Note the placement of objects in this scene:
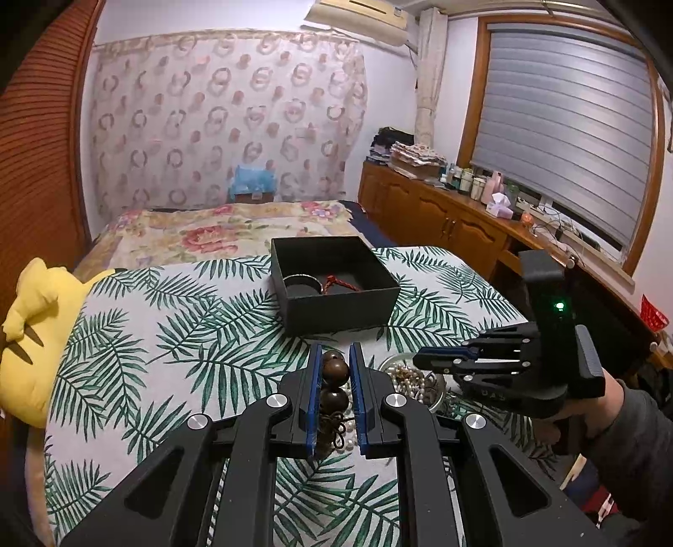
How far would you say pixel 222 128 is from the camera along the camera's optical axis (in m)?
1.566

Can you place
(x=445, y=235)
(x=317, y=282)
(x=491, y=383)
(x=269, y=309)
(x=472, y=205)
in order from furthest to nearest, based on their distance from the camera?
(x=445, y=235)
(x=472, y=205)
(x=317, y=282)
(x=269, y=309)
(x=491, y=383)

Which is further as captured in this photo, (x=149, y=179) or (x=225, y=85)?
(x=149, y=179)

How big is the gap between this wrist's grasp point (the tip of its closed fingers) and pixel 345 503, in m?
0.129

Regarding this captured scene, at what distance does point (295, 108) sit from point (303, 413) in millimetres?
2192

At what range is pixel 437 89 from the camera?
5.266ft

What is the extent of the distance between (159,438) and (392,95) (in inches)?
102.41

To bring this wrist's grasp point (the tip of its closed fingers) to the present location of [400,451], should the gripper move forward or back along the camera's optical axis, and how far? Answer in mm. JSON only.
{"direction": "back", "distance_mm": 66}

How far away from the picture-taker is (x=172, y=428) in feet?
0.535

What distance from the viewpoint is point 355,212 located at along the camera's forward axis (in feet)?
4.916

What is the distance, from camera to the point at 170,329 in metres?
0.249

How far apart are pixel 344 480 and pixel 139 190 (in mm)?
2253

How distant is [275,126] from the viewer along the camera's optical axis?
1730 mm

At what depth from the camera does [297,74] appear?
1.512 m

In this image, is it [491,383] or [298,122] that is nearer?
[491,383]

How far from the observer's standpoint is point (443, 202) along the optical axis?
1.467 m

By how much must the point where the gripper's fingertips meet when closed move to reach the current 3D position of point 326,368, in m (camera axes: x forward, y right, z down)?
(-0.013, -0.004, 0.004)

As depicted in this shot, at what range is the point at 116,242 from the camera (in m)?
0.822

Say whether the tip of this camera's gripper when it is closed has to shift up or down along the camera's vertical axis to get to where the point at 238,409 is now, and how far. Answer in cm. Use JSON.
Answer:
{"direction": "down", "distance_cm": 7.2}

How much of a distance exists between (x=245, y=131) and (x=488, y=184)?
1.798m

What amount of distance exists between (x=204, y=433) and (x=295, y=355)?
19.9 centimetres

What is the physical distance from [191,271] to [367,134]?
2218 mm

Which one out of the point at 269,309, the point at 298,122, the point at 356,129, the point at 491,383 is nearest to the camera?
the point at 491,383

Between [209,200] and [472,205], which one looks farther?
[209,200]

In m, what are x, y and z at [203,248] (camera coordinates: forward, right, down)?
(0.961, -0.547, -0.156)

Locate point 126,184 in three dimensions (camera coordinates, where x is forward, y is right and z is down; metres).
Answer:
(1.422, -1.650, -0.800)

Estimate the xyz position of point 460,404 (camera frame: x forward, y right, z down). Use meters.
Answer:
(0.228, 0.131, 0.124)
